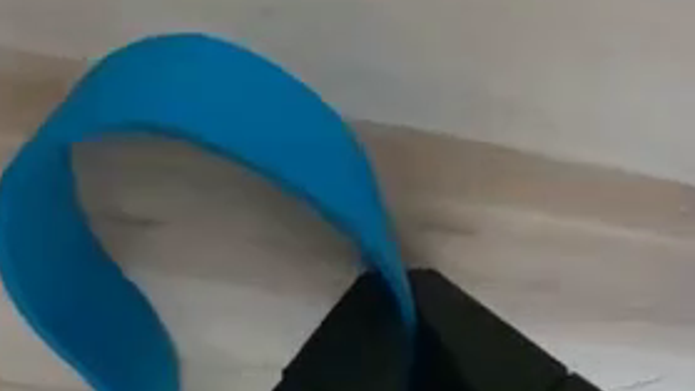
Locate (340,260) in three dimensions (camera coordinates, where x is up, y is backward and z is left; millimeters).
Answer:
(-9, -110, 1)

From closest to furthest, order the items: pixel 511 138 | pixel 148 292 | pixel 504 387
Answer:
pixel 504 387 → pixel 511 138 → pixel 148 292

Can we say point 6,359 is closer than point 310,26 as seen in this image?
No

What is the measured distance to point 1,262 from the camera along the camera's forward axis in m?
0.10

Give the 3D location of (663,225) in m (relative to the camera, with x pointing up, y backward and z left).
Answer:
(-0.004, -0.100, -0.039)

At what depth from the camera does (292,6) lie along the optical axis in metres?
0.09

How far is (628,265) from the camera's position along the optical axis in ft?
0.34

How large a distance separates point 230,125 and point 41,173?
2.7 centimetres

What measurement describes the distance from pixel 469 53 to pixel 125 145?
0.145 feet

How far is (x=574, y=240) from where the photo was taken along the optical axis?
10.4cm

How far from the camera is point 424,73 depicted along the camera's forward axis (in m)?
0.09

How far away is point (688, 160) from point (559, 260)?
2.1 cm

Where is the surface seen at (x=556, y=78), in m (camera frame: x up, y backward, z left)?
(0.013, -0.090, -0.023)

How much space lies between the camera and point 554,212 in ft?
0.33

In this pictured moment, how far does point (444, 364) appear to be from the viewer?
3.23 inches

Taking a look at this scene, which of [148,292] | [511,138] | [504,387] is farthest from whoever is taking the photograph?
[148,292]

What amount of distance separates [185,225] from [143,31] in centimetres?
2.9

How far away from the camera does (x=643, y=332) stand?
112 millimetres

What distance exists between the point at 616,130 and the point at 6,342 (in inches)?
4.01

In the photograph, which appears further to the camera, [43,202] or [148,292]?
[148,292]

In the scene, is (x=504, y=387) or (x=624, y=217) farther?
(x=624, y=217)

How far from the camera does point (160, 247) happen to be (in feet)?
0.38

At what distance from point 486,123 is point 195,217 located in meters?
0.04
